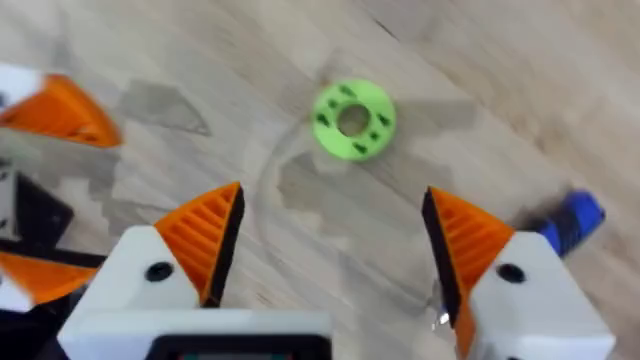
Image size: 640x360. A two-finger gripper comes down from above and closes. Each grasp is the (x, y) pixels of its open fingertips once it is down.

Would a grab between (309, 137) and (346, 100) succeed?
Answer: No

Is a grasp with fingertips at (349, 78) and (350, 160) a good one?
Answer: Yes

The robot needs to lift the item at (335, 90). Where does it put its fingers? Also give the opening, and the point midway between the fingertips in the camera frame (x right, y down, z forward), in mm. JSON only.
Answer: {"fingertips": [[345, 159], [360, 78]], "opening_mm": 90, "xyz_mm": [31, -61, 405]}

